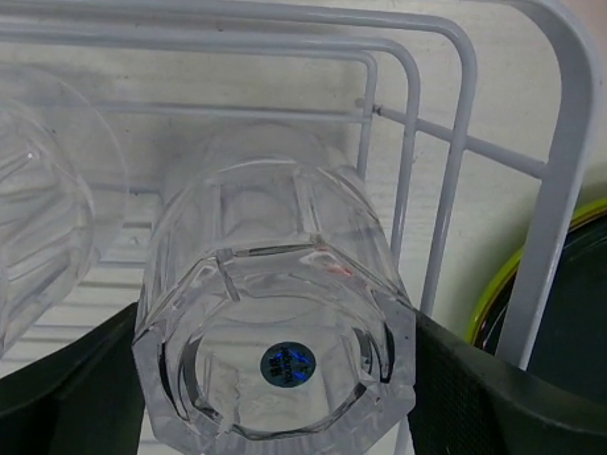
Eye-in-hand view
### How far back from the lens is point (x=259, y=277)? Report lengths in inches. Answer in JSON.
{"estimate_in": 4.2}

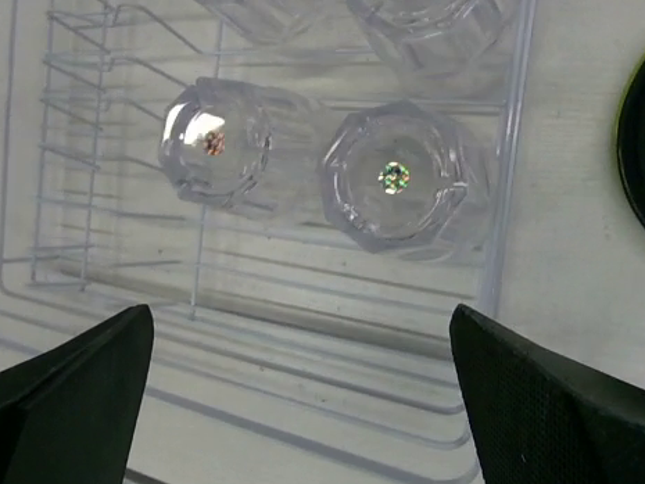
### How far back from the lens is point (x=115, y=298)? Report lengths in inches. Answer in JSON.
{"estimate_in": 17.5}

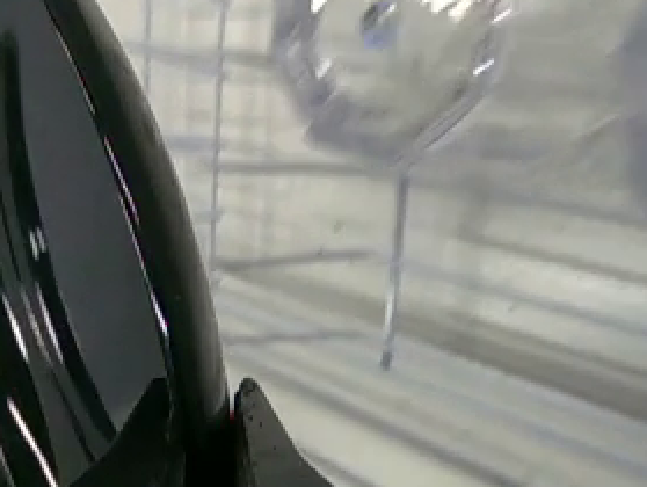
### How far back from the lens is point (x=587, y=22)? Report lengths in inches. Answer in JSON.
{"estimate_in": 11.4}

